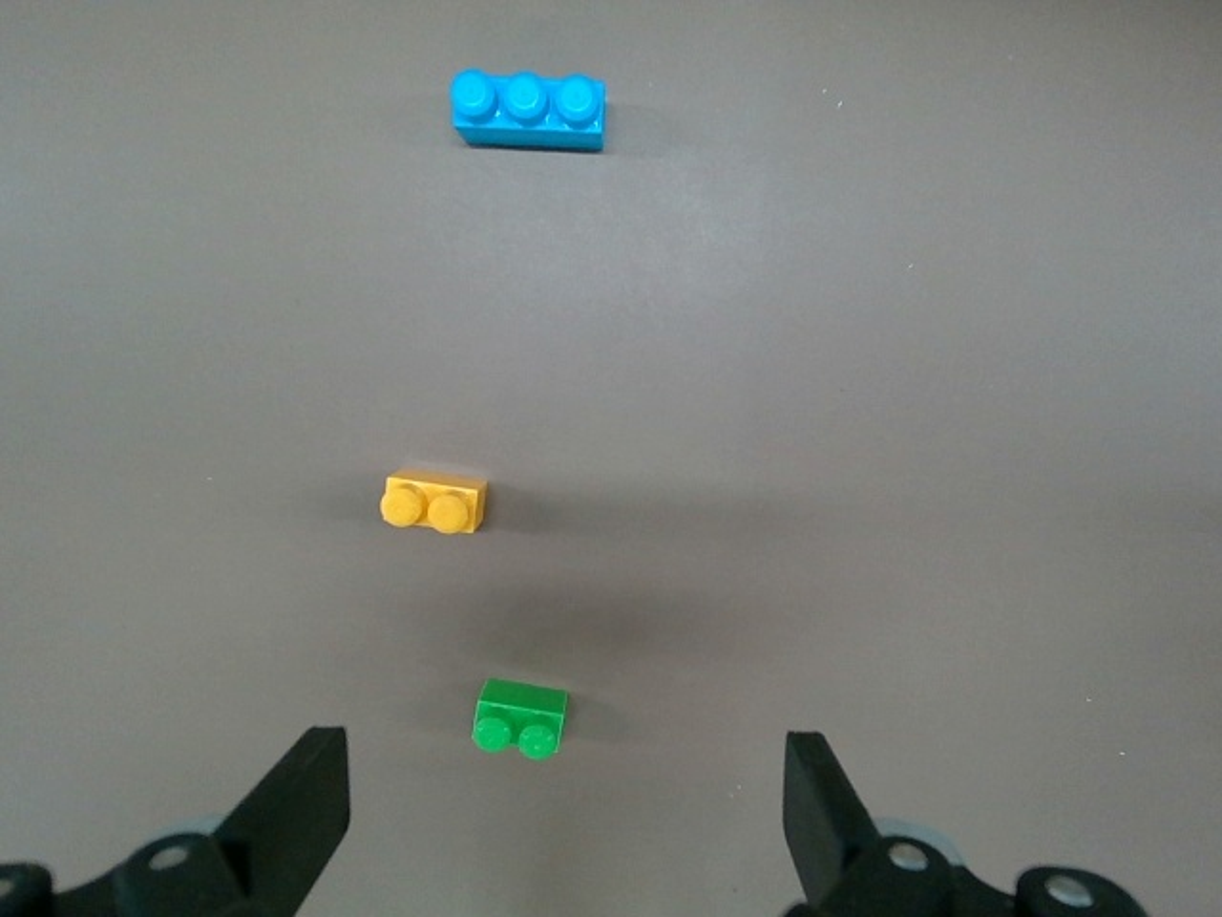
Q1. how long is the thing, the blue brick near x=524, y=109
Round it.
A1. About 9 cm.

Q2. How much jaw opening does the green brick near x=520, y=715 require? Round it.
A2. Somewhere near 6 cm.

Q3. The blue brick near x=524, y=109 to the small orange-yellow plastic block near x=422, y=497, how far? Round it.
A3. Somewhere around 25 cm.

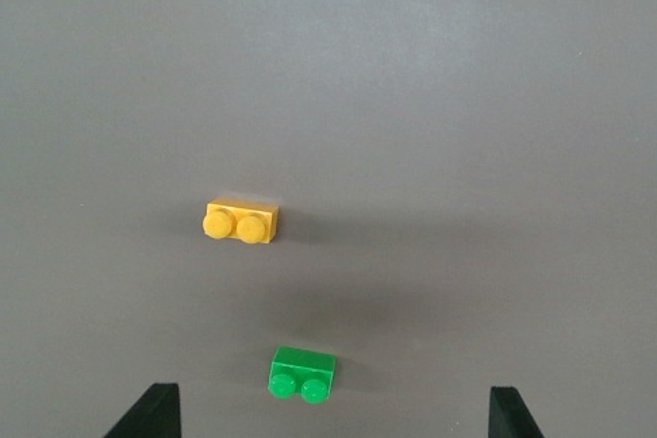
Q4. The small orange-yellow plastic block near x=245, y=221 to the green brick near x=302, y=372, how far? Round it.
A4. Somewhere around 17 cm.

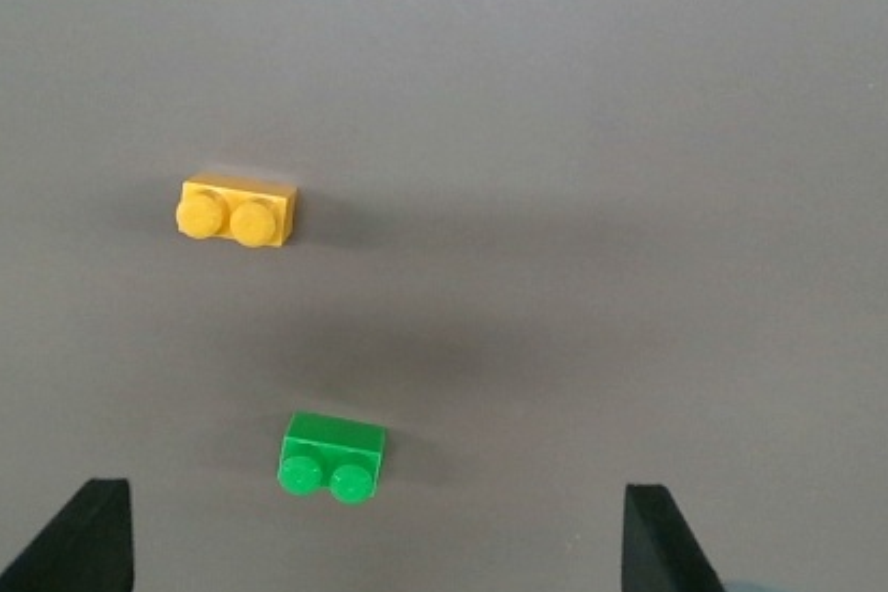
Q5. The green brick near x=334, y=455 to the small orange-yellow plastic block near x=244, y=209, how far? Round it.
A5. Somewhere around 17 cm.

